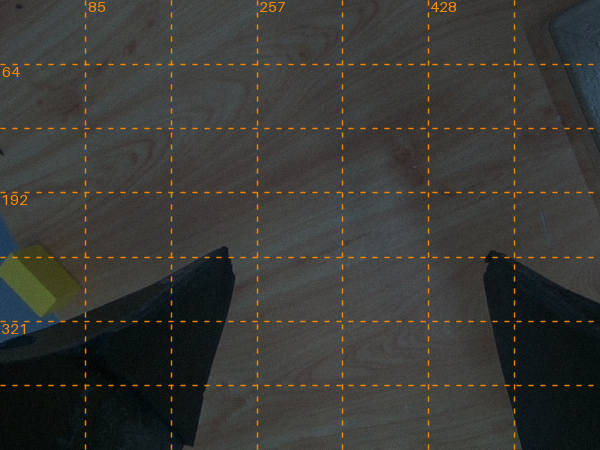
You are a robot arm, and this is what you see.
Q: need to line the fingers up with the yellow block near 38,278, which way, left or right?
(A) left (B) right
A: (A)
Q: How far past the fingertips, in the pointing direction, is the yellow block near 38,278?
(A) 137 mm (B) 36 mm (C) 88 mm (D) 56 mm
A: (C)
